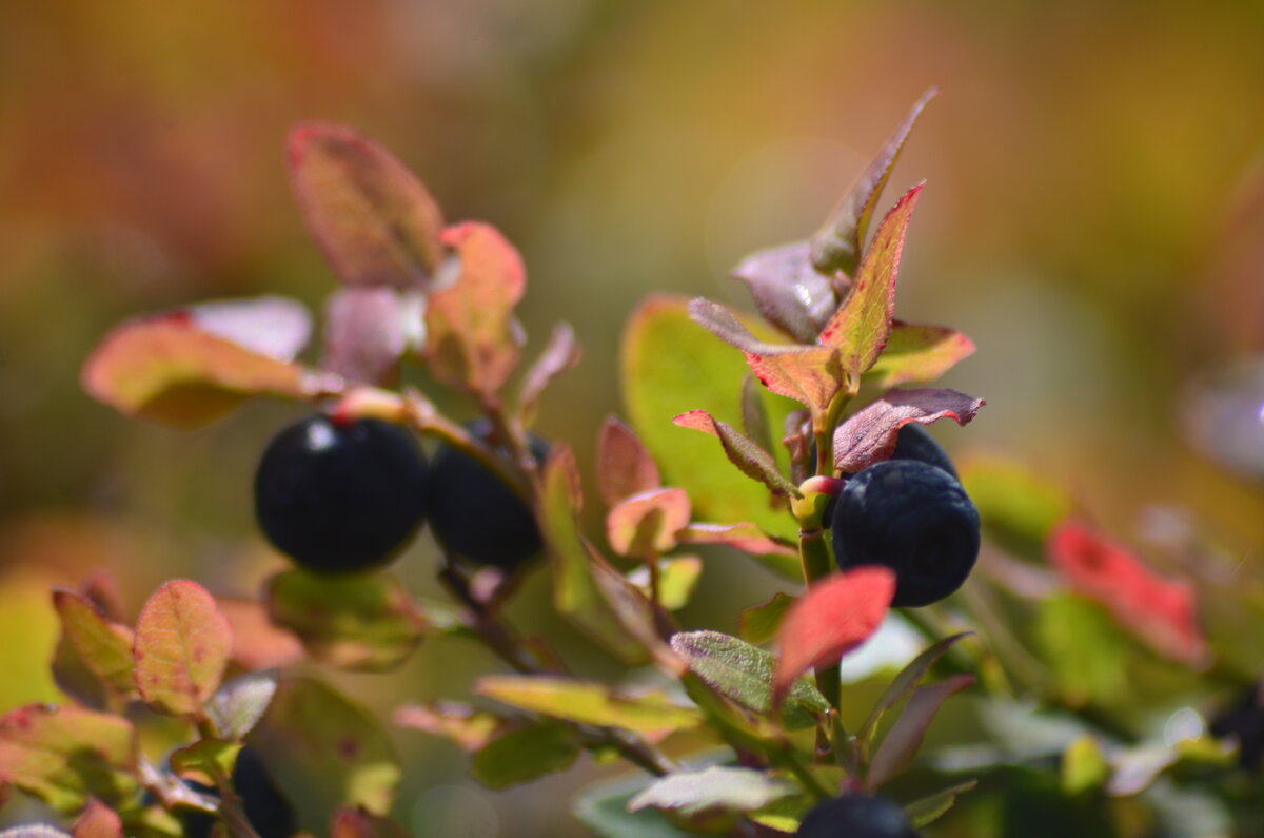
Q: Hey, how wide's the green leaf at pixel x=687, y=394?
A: ~0.3 in
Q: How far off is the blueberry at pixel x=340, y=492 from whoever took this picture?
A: ~3.4 in
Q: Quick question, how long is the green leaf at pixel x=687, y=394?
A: ~0.5 in
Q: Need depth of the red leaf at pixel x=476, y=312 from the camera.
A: ~3.2 in
